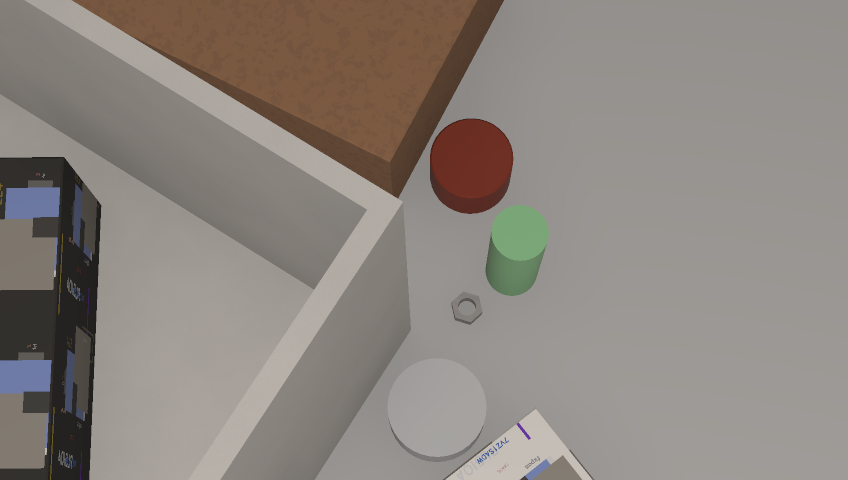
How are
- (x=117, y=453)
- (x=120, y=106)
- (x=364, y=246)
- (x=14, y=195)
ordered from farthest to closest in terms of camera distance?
(x=117, y=453) → (x=14, y=195) → (x=120, y=106) → (x=364, y=246)

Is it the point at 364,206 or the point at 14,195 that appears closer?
the point at 364,206

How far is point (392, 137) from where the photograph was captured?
65.7 centimetres

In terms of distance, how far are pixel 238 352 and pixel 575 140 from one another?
18.7 cm

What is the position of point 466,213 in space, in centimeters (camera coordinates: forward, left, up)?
(72.3, -2.0, 1.2)

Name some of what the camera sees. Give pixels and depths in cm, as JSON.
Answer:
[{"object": "cylinder", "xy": [470, 165], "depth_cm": 69.9}]

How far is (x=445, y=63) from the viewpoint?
671mm

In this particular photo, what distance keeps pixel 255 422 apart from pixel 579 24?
33.7 cm

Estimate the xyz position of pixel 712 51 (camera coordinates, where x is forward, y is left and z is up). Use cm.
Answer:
(74.3, -13.9, 9.1)

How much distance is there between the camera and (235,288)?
2.337 ft

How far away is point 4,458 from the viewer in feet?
2.02

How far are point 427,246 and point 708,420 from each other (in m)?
0.15

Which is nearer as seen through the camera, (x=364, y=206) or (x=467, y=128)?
(x=364, y=206)

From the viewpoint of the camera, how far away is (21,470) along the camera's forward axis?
24.22 inches

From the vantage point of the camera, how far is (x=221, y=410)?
699 mm

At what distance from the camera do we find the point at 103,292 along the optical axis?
712 millimetres

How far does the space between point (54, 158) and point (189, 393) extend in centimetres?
12.7

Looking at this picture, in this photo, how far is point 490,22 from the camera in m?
0.74
